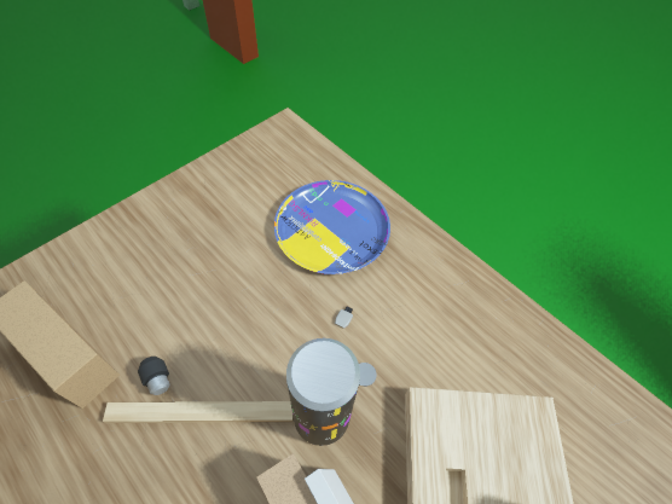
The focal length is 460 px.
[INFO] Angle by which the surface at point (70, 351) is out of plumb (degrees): 90 deg
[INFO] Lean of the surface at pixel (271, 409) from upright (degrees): 90 deg
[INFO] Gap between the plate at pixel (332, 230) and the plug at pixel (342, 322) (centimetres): 4 cm
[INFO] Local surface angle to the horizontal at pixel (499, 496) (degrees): 0 deg
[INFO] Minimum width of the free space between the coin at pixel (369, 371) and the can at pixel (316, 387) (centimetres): 2 cm
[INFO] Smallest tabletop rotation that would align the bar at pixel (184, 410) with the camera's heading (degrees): 86 deg
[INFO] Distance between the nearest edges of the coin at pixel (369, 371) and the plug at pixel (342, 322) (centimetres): 4 cm
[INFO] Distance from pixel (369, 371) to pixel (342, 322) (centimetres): 6 cm
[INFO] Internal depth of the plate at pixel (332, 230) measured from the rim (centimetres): 1 cm
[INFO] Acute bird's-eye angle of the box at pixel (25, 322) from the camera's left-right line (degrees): 39 deg
